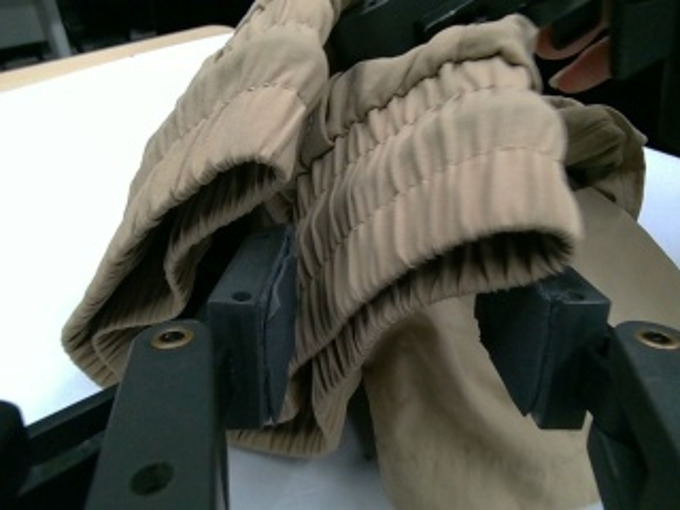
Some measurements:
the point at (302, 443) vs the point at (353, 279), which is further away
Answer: The point at (302, 443).
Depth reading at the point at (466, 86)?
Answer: 9.2 centimetres.
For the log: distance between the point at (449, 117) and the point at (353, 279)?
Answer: 3.7 centimetres.
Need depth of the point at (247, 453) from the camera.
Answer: 17.5 centimetres.
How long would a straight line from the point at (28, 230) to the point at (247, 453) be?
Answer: 18.2 centimetres.
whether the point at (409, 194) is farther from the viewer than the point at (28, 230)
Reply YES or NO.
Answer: NO.
